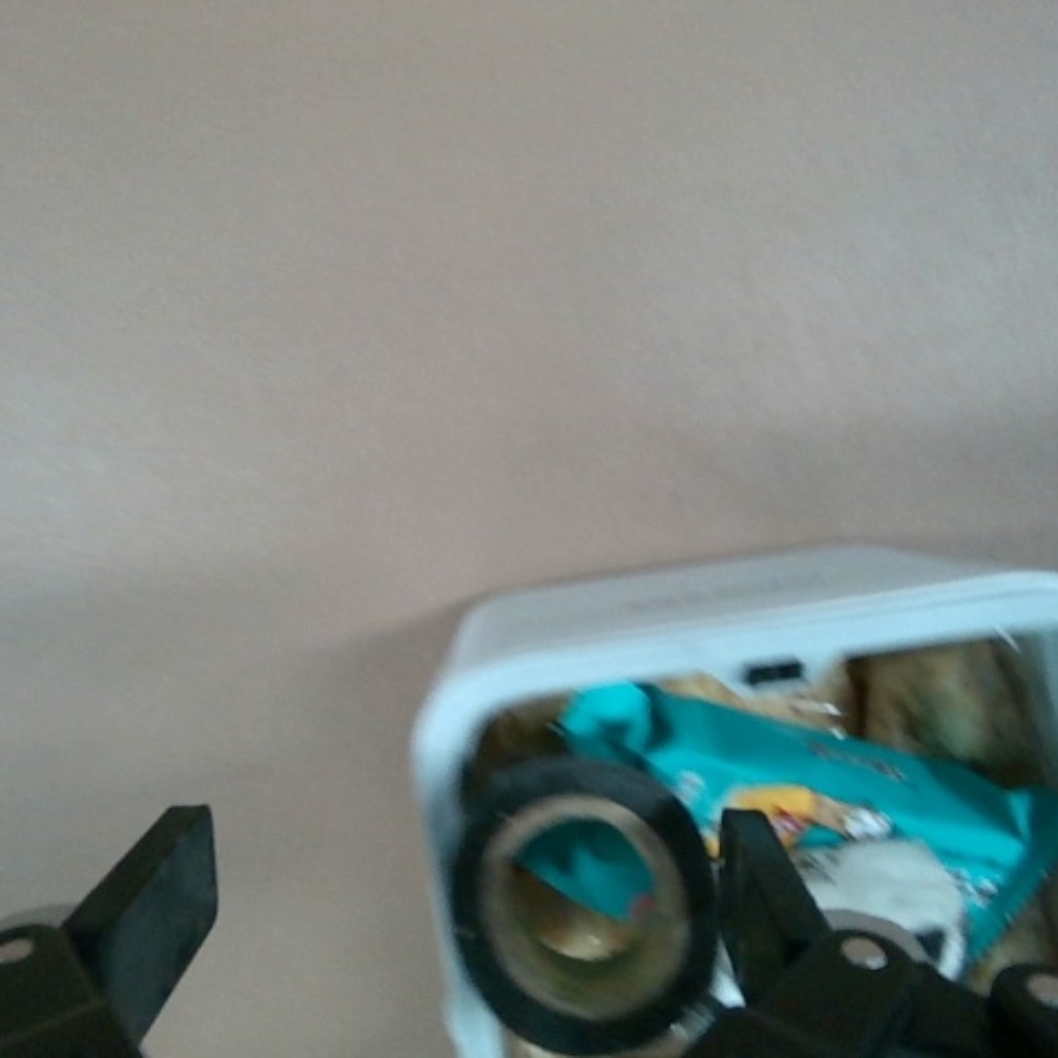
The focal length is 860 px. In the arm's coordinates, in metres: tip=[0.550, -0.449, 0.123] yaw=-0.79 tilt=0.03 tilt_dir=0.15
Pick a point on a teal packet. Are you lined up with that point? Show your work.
Teal packet: at (831, 791)
Where the gripper would land: (466, 865)
Error right in the picture ≈ 0.077 m
Error up in the picture ≈ 0.007 m
Picture right, in the arm's axes = (cos(yaw), sin(yaw)) = (cos(-0.79), sin(-0.79)) = (0.704, -0.710)
Picture up, in the arm's axes = (-sin(yaw), cos(yaw)) = (0.710, 0.704)
Move = error right × picture right + error up × picture up = 0.077 × (0.704, -0.710) + 0.007 × (0.710, 0.704) = (0.059, -0.050) m
Goal = tip + move = (0.550, -0.449) + (0.059, -0.050) = (0.609, -0.499) m
Length of the move = √(0.059² + (-0.050)²) = 0.077 m
Lined up (within 0.02 m)? 0.077 ≥ 0.02, so no
